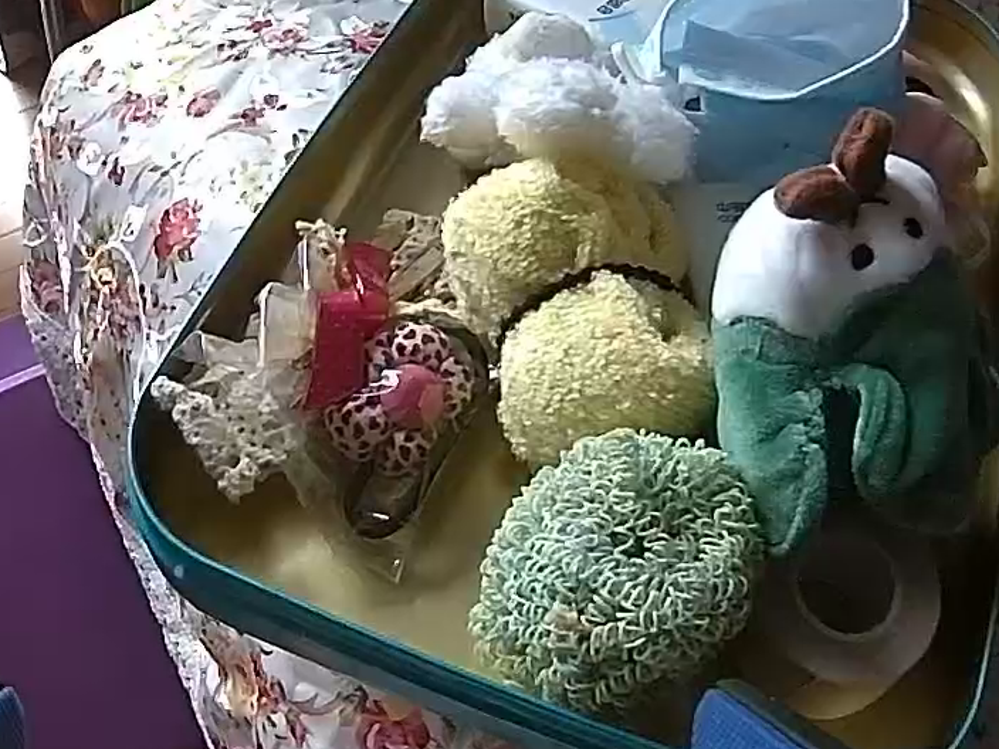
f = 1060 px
> Turned a quarter turn clockwise, would the green knitted puff at (617, 572) sit above the leopard-print bow at (398, 387) in the picture?
1: yes 2: no
2
> If a robot asked for the item further right, in the camera's view, chose wrongly, which did it take, the leopard-print bow at (398, 387) or the green knitted puff at (617, 572)?
1: the leopard-print bow 2: the green knitted puff
1
> To get the green wrap at (843, 344) out of the picture by the longest sideways route, do I slide it right or left?
1: right 2: left
2
> Does dragging the teal tin tray at (312, 565) rightward take it away from the middle of the image?
1: yes 2: no
2
> To slide the teal tin tray at (312, 565) to the nearest side edge of the photo, which way should it move, left or right?
1: right 2: left
2
